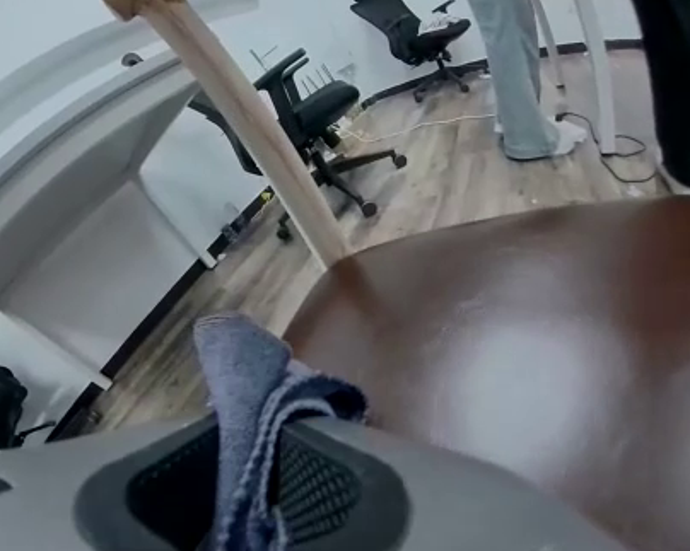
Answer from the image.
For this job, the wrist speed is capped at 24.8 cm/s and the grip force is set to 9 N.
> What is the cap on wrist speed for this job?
The wrist speed is capped at 24.8 cm/s.
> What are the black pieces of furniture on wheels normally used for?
Sitting at a desk
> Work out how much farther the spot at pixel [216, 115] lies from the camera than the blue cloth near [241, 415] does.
77cm
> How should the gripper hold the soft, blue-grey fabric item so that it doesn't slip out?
Pinch a thick fold firmly
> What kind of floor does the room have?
The room has a wood-look plank floor.
